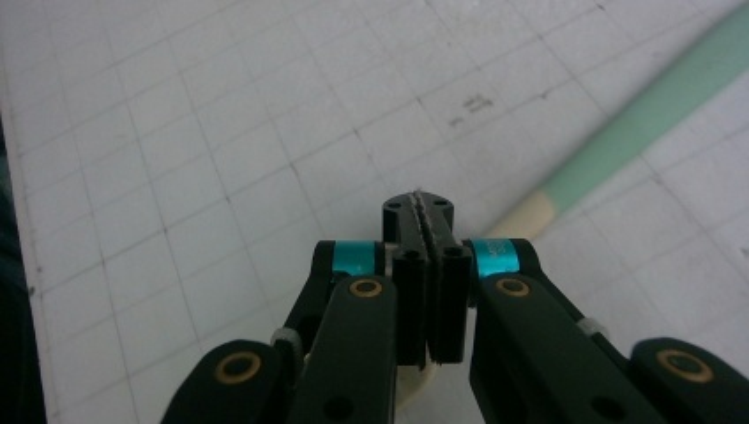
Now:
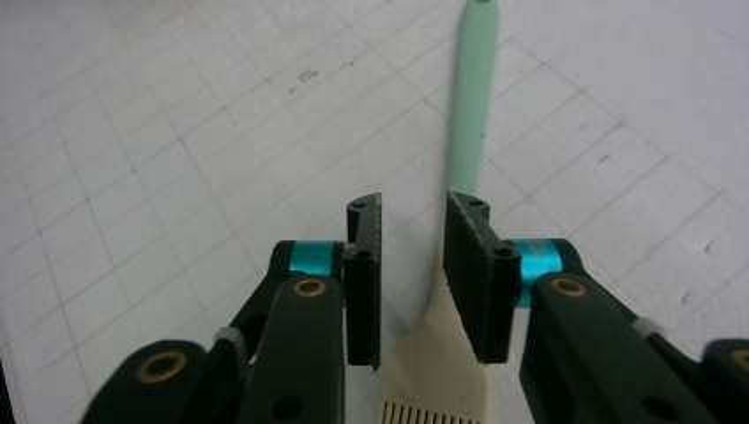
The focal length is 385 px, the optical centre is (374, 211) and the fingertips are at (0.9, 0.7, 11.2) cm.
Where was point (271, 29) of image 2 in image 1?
[424, 20]
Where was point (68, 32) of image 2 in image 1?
out of view
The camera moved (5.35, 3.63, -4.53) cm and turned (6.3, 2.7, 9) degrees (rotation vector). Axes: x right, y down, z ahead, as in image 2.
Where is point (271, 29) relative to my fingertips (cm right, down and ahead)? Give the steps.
Match in image 1: (424, 20)
Lens distortion: small
With the camera's turn undone = (424, 20) rotated by (-6.3, -2.7, -9) degrees = (378, 67)
Parallax in x = 378 - 271 = 107 px
Pixels from centre = 378 - 374 = 4 px
Depth = (focal length × move right - pixels from centre × move ahead) / parallax = (385 × 5.35 - 4 × (-4.53)) / 107 = (2059.75 - (-18.12)) / 107 = 2077.87 / 107 = 19.4 cm
Right of the camera ≈ -5.3 cm
Down from the camera ≈ -9.3 cm
From the fingertips = (right, down, depth) - fingertips = (-5.3, -9.3, 19.4) - (0.9, 0.7, 11.2) = (-6.2, -10.0, 8.2) cm
Between the fingers? no
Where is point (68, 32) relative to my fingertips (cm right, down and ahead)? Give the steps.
Match in image 1: out of view, so can't triangulate
Depth by eye ≈ 21.7 cm
Right of the camera ≈ -17.5 cm
Down from the camera ≈ -10.2 cm
From the fingertips = (right, down, depth) - fingertips = (-17.5, -10.2, 21.7) - (0.9, 0.7, 11.2) = (-18.4, -10.9, 10.5) cm
Between the fingers? no
